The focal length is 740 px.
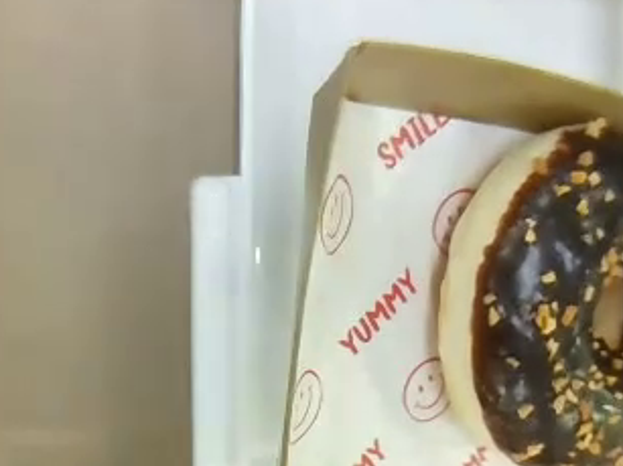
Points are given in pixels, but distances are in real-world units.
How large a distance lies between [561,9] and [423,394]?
0.559 ft

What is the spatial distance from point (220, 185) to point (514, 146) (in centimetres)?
9.6

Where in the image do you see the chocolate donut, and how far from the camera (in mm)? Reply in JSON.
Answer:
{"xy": [589, 323], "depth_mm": 164}

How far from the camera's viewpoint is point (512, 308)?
0.157 meters

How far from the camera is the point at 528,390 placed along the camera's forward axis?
0.525 feet

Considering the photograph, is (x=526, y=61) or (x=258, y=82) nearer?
(x=258, y=82)

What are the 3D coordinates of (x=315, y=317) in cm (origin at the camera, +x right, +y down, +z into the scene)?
(0.1, 1.8, 16.1)

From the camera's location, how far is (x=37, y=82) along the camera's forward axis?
238mm

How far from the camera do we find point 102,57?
0.792ft

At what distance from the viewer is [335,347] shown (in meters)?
0.162

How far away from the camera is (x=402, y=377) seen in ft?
0.547

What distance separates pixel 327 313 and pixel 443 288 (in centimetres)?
2.6

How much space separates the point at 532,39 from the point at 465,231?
0.442 ft

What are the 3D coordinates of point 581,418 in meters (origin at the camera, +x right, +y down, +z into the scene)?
(0.065, 0.043, 0.165)

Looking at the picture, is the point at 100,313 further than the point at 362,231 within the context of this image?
Yes

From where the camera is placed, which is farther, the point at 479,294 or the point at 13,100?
the point at 13,100

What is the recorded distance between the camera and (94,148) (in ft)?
0.798

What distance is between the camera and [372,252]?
0.162 m
